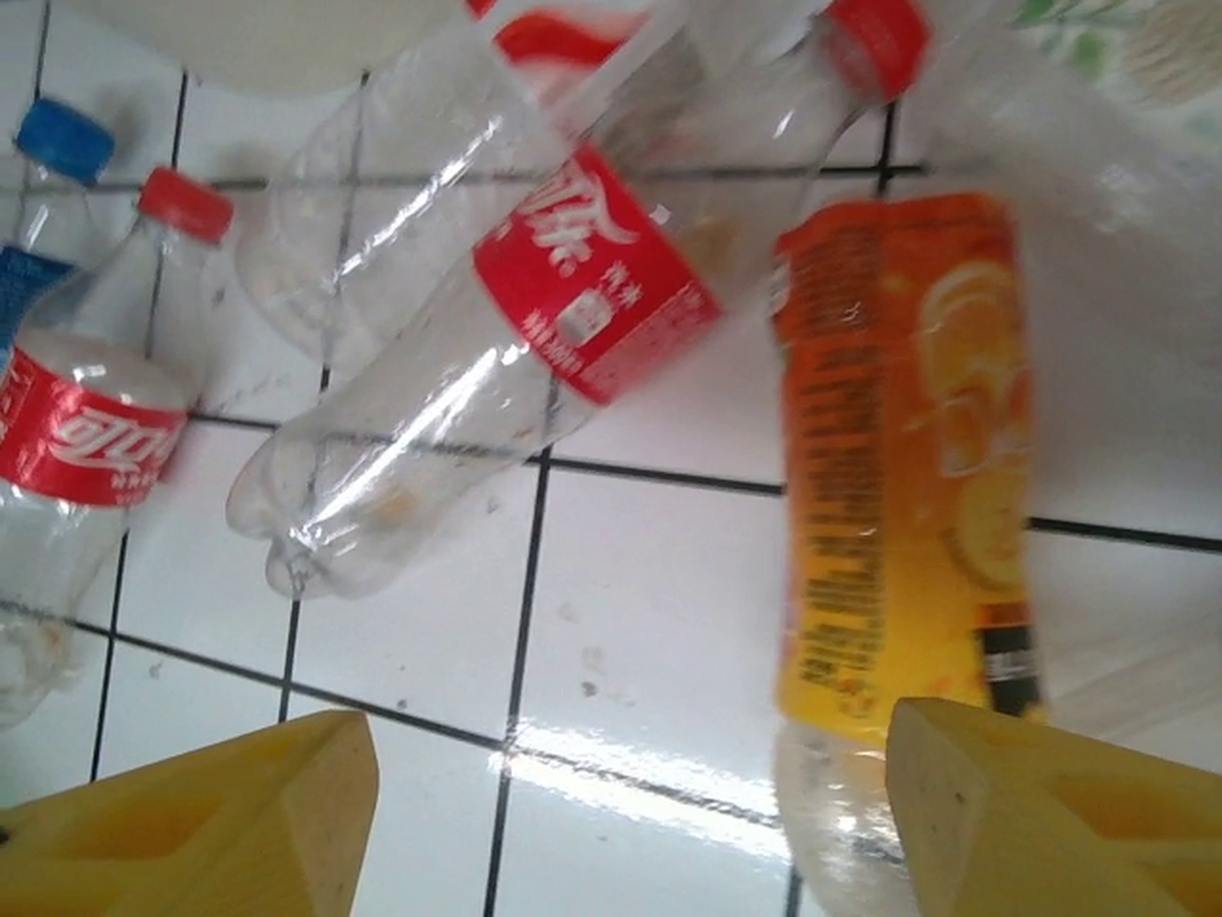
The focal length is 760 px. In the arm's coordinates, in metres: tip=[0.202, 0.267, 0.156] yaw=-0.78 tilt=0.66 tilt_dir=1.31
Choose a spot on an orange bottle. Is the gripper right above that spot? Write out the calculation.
Orange bottle: at (896, 478)
Going straight down, the gripper lands at: (770, 642)
Offset right in the picture ≈ 0.031 m
Offset up in the picture ≈ 0.037 m
Picture right, in the arm's axes = (cos(yaw), sin(yaw)) = (cos(-0.78), sin(-0.78)) = (0.711, -0.703)
Picture up, in the arm's axes = (-sin(yaw), cos(yaw)) = (0.703, 0.711)
Move = offset right × picture right + offset up × picture up = 0.031 × (0.711, -0.703) + 0.037 × (0.703, 0.711) = (0.048, 0.005) m
New position = tip + move = (0.202, 0.267) + (0.048, 0.005) = (0.250, 0.272) m
Length of the move = √(0.048² + 0.005²) = 0.048 m
Lined up (within 0.02 m)? 0.048 ≥ 0.02, so no
